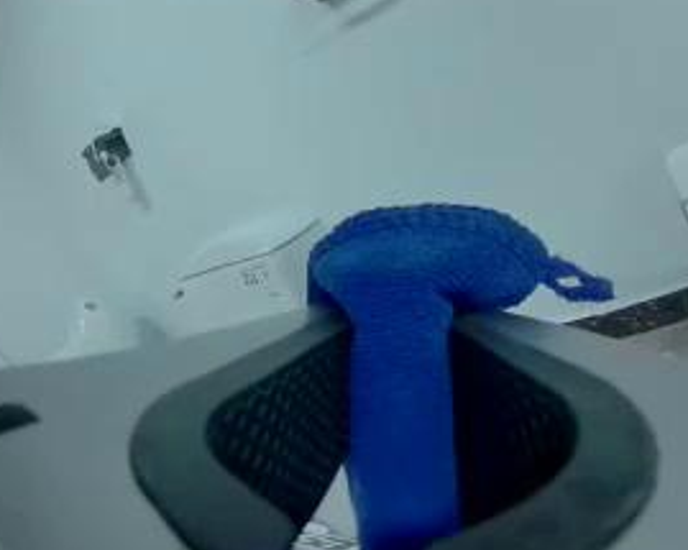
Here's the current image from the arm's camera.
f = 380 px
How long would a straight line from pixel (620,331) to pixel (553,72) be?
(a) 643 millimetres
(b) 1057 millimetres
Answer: a
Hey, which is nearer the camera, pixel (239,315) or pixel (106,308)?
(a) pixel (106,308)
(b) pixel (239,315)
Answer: b
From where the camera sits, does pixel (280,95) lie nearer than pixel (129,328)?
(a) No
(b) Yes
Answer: b
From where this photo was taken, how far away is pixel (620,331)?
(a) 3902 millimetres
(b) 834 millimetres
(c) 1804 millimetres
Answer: b
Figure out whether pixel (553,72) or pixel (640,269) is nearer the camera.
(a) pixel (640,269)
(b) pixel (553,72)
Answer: b
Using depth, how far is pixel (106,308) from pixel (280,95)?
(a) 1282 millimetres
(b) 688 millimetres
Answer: a
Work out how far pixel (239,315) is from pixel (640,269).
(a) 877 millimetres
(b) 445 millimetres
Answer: a
